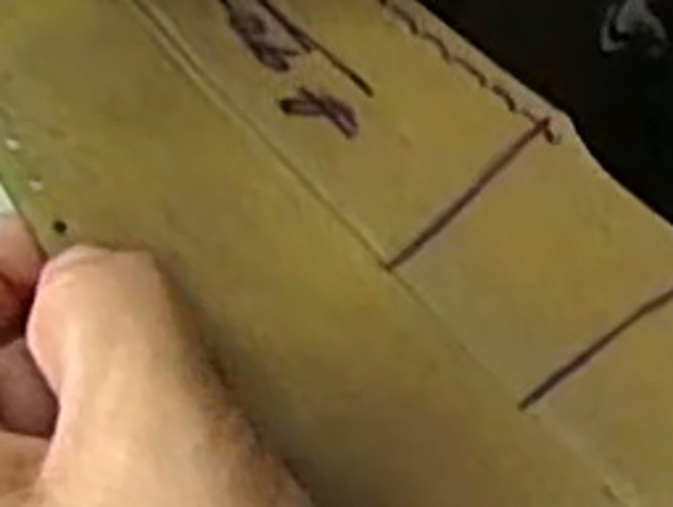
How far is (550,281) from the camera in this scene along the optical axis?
0.824ft

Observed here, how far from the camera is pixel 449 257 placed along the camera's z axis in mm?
249

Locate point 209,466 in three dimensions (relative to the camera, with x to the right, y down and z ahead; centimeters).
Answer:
(-1.6, 2.6, 18.8)

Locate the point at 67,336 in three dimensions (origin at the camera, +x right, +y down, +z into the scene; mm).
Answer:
(-36, 11, 201)

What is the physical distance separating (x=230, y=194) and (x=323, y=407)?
0.04 meters

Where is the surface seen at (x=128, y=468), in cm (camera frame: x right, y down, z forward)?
(-2.6, 2.7, 18.8)

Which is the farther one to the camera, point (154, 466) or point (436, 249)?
point (436, 249)

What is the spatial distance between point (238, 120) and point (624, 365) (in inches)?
3.06

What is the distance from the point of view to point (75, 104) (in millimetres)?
240

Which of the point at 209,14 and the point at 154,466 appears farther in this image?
the point at 209,14

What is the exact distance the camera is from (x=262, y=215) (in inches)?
9.64

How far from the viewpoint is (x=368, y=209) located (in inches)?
9.80

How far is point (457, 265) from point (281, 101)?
0.133 feet

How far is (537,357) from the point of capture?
248 millimetres

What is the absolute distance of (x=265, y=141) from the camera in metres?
0.25

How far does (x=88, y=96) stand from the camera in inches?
9.47

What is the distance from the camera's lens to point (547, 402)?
247 mm

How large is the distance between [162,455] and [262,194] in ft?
0.22

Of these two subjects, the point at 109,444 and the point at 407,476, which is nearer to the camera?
the point at 109,444

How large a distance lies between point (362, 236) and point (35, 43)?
0.201 ft
